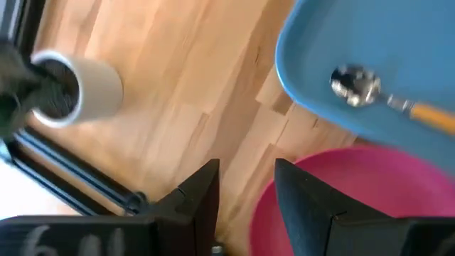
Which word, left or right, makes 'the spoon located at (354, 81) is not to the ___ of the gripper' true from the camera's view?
Left.

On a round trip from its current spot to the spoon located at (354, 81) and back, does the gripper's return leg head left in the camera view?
Yes.

